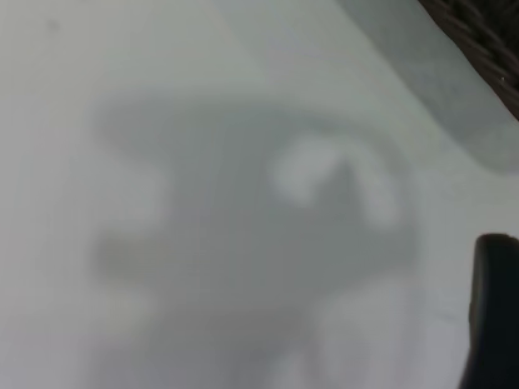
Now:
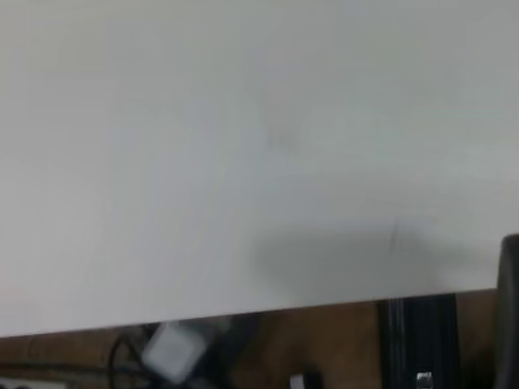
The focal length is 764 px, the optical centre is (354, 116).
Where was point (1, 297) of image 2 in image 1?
out of view
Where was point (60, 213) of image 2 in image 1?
out of view
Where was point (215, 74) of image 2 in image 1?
[38, 164]
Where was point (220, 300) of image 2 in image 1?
out of view
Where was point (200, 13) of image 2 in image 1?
[27, 85]
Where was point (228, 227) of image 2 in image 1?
[33, 353]
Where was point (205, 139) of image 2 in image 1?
[16, 243]
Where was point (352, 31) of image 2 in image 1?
[214, 131]
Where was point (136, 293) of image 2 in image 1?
out of view
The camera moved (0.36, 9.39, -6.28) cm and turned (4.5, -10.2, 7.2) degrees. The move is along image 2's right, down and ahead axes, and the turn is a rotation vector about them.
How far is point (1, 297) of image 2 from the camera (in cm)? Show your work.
Match in image 1: out of view, so can't triangulate
Estimated depth ≈ 44.6 cm
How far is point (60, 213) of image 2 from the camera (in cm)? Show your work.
Match in image 1: out of view, so can't triangulate
Estimated depth ≈ 45.1 cm
